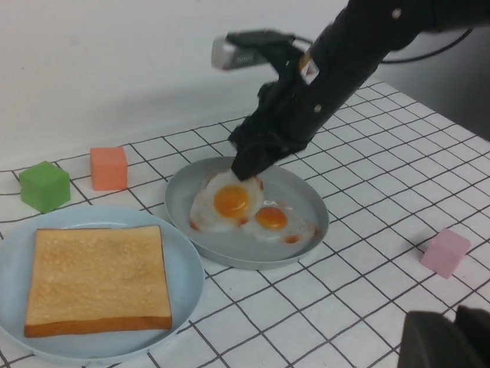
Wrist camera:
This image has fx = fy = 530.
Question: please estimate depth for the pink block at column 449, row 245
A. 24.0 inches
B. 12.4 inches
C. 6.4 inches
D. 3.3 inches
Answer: A. 24.0 inches

